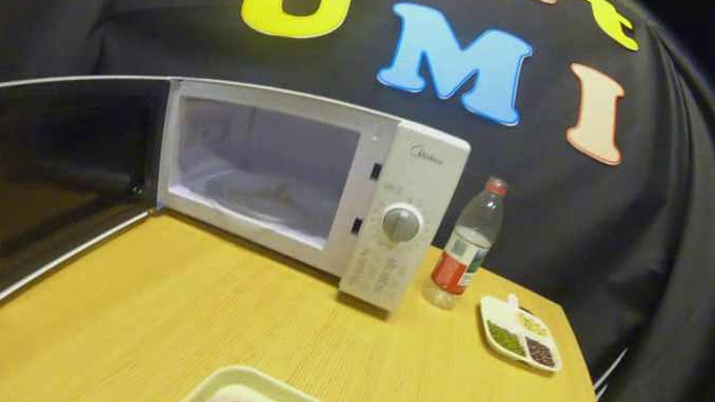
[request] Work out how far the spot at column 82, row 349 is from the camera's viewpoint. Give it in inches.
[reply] Approximately 7.6 inches
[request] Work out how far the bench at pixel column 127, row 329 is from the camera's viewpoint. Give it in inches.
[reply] Approximately 9.5 inches
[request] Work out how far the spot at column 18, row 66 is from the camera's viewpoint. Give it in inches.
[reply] Approximately 22.1 inches
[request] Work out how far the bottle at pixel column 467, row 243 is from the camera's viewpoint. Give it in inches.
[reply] Approximately 18.8 inches
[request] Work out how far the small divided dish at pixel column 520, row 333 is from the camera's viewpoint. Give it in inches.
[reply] Approximately 18.6 inches
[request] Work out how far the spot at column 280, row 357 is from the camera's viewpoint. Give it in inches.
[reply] Approximately 11.4 inches
